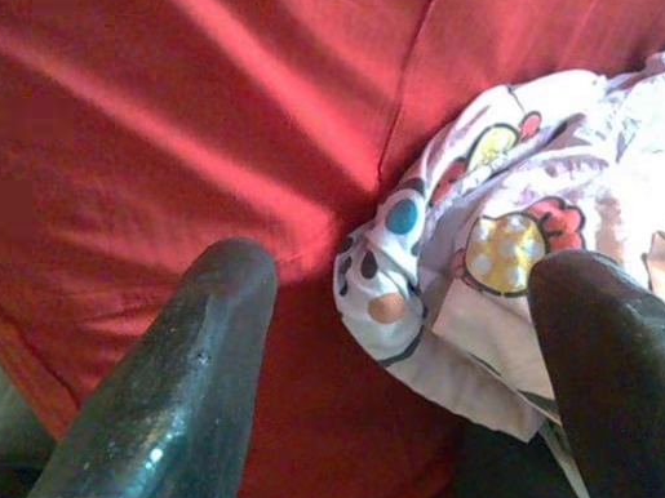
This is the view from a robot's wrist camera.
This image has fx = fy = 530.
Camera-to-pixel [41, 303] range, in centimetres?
~28.7 cm
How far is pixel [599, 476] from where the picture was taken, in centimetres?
~7.5 cm
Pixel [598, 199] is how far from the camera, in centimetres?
~35.7 cm
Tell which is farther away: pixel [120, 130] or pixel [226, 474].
pixel [120, 130]
